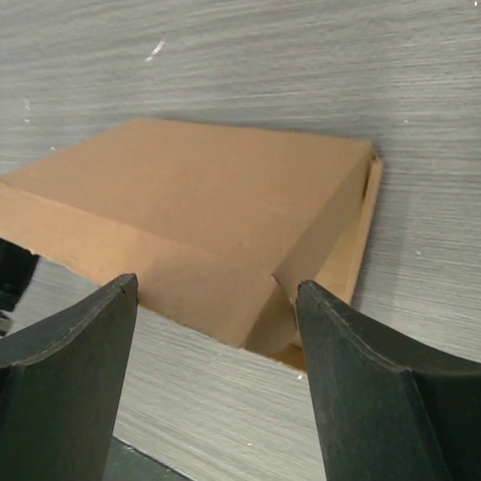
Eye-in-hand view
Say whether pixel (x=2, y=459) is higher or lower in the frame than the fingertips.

lower

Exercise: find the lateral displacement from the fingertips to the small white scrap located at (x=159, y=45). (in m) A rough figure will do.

0.05 m left

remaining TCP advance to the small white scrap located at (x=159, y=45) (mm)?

260 mm

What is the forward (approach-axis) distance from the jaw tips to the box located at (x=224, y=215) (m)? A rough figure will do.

0.04 m

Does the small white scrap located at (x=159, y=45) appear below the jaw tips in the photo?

no

